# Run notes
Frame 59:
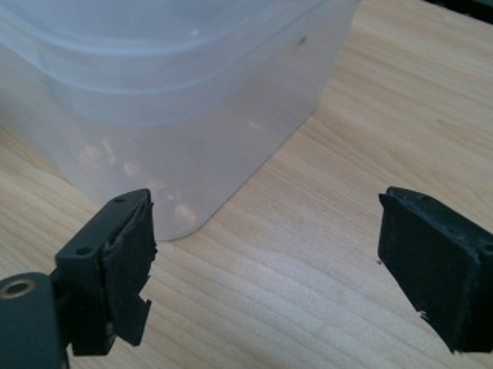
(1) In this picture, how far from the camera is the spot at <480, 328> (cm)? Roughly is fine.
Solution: 7 centimetres
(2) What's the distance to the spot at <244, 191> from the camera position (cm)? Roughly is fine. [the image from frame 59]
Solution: 20 centimetres
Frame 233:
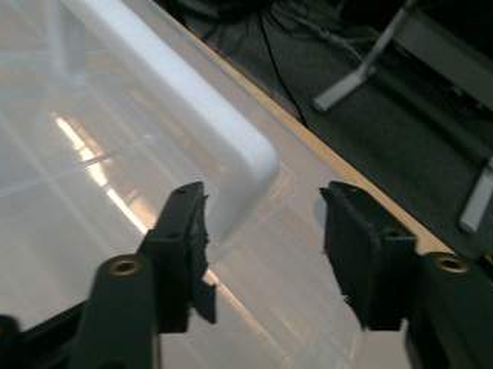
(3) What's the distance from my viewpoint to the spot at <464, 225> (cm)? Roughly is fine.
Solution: 135 centimetres
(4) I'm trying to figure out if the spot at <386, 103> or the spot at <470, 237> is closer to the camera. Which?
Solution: The spot at <470, 237>
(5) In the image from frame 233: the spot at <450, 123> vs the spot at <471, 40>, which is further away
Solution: The spot at <450, 123>
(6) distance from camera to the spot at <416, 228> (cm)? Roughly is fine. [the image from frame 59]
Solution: 8 centimetres
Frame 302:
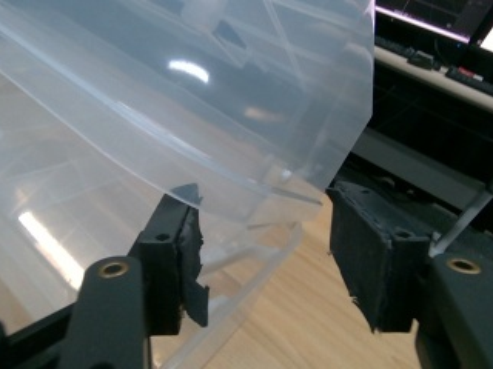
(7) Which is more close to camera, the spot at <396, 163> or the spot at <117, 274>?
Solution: The spot at <117, 274>
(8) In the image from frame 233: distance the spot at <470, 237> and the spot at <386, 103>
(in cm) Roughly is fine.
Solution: 71 centimetres
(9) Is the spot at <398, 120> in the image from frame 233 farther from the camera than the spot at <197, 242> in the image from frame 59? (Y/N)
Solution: Y
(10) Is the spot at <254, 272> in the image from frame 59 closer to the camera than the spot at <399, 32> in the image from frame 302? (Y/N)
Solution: Y
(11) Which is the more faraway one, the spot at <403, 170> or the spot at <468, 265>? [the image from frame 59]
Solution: The spot at <403, 170>
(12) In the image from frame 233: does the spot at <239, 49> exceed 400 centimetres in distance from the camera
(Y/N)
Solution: N
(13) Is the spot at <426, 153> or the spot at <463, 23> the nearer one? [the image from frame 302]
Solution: The spot at <463, 23>
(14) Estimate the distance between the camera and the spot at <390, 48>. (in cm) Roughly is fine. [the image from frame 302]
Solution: 130 centimetres
